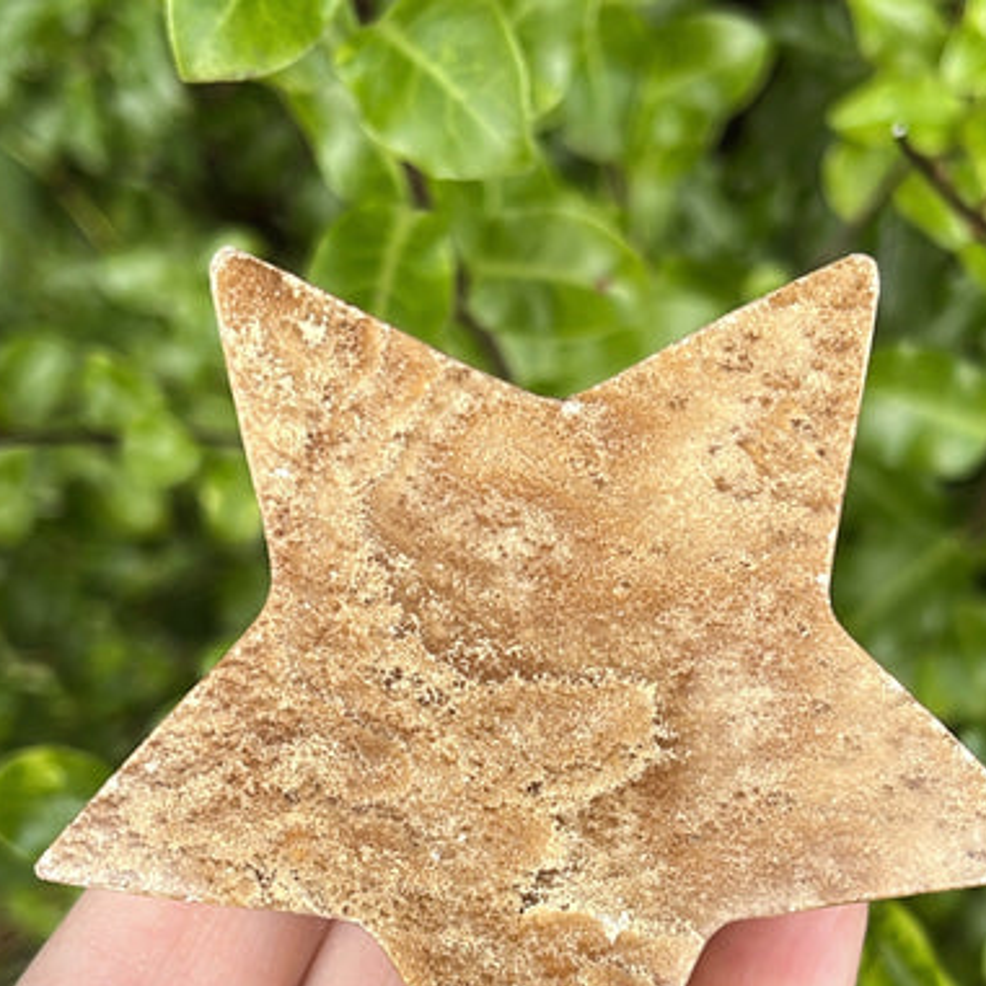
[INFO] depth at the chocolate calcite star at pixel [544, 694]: 0.185 metres
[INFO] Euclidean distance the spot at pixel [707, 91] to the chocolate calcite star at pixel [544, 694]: 0.078 metres
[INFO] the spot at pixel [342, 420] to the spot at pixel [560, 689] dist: 0.029 metres
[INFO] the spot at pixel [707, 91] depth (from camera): 0.227 metres
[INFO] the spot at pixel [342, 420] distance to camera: 0.183 metres
